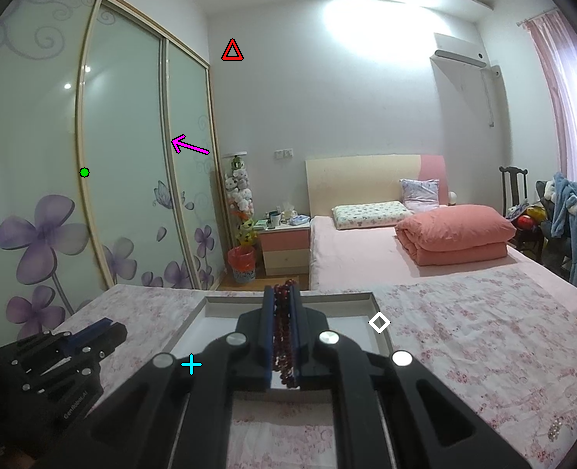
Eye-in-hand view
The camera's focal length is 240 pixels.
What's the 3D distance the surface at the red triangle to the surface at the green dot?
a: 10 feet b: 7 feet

b

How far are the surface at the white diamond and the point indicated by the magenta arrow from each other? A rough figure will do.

6 feet

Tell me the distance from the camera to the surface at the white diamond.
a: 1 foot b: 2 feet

a

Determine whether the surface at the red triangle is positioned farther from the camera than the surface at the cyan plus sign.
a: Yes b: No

a

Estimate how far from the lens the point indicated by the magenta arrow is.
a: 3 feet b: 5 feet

b

